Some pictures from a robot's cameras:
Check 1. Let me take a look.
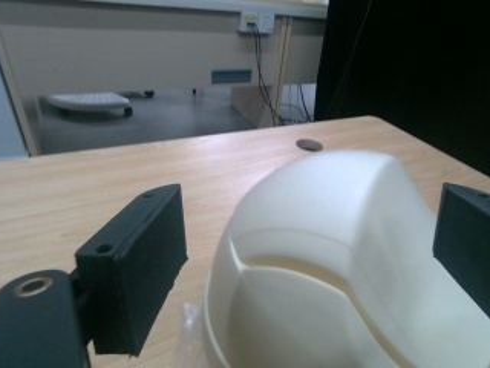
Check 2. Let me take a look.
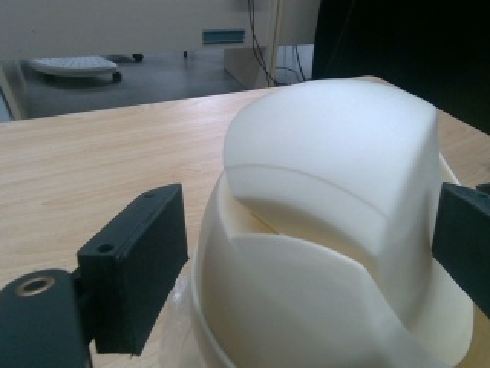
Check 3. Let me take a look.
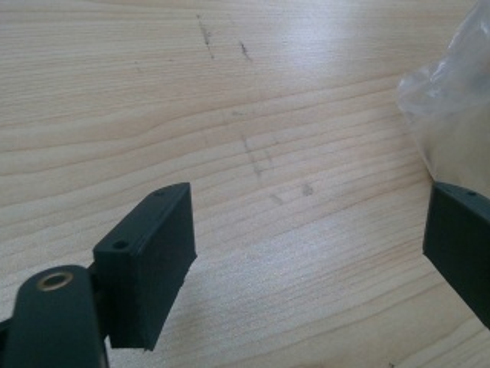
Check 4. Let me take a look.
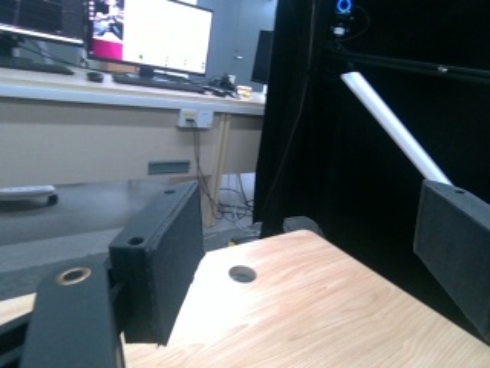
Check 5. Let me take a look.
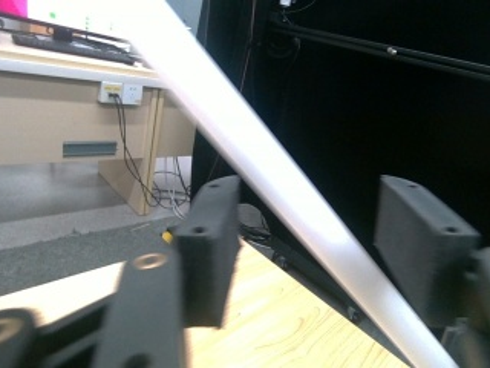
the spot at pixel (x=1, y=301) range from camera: 1.4 feet.
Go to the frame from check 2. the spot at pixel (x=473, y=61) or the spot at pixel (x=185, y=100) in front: The spot at pixel (x=185, y=100).
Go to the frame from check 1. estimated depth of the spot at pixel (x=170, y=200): 0.3 feet.
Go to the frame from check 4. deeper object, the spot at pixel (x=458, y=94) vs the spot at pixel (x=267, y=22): The spot at pixel (x=267, y=22).
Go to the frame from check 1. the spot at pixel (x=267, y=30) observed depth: 5.2 feet.
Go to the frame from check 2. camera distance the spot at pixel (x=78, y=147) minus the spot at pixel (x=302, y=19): -4.1 feet.
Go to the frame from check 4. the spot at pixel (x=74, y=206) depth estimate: 6.3 feet.
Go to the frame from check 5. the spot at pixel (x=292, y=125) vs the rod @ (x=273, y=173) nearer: The rod @ (x=273, y=173).
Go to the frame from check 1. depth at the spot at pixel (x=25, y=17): 4.0 feet.
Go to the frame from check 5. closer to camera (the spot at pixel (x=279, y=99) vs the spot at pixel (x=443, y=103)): The spot at pixel (x=443, y=103).
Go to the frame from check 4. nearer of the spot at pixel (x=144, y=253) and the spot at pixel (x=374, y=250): The spot at pixel (x=144, y=253).
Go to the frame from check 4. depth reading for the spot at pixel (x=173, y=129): 5.3 feet.
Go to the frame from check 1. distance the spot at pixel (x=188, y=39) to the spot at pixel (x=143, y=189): 4.0 feet.
